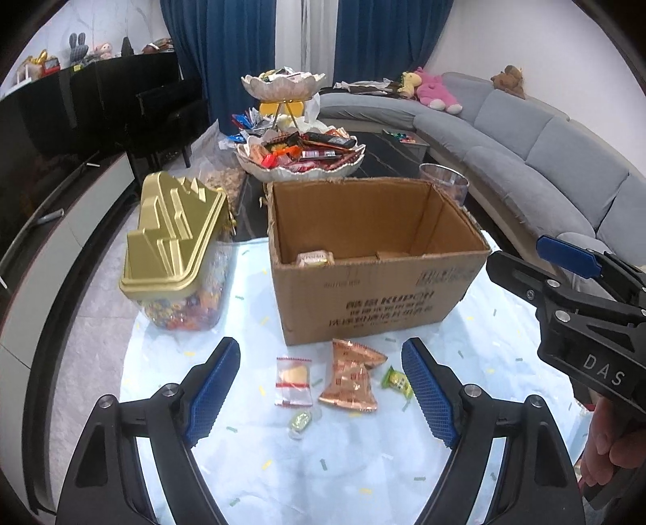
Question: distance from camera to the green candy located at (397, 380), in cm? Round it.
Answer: about 27 cm

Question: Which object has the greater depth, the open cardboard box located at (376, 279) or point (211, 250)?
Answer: point (211, 250)

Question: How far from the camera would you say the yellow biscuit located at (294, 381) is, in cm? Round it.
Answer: about 27 cm

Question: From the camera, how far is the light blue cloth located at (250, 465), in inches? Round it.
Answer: about 8 in

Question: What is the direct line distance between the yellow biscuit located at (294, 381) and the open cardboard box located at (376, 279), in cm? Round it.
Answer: about 15 cm

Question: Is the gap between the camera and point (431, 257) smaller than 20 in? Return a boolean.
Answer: true

